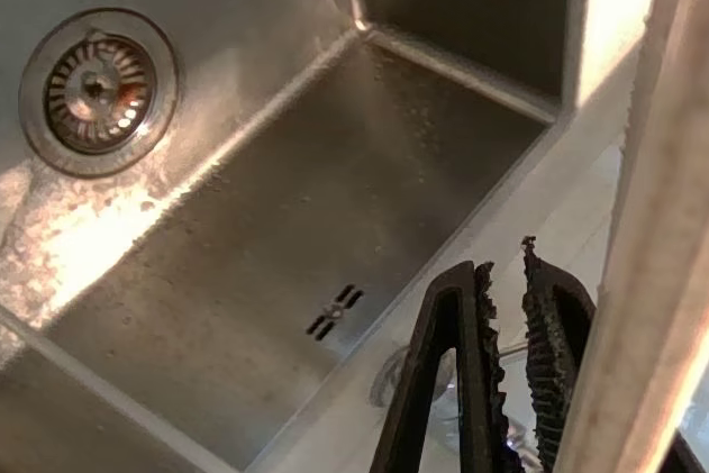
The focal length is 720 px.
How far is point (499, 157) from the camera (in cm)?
58.0
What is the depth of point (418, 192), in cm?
56.8
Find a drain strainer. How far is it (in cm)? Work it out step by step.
Pixel: (100, 76)
Opposite edges: (98, 10), (98, 175)
Size in pixels = 175 - 10 = 165 px
Real size ~ 11.0 cm
Depth = focal length * real size / size in pixels = 720 * 11.0 / 165 = 48.0 cm
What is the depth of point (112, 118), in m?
0.496
